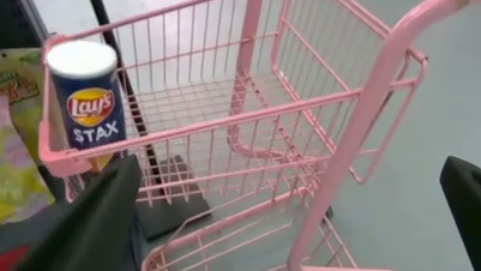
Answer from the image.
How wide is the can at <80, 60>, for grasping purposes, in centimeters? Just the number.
6.3
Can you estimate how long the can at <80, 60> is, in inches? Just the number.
4.5
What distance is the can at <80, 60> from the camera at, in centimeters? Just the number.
40.8
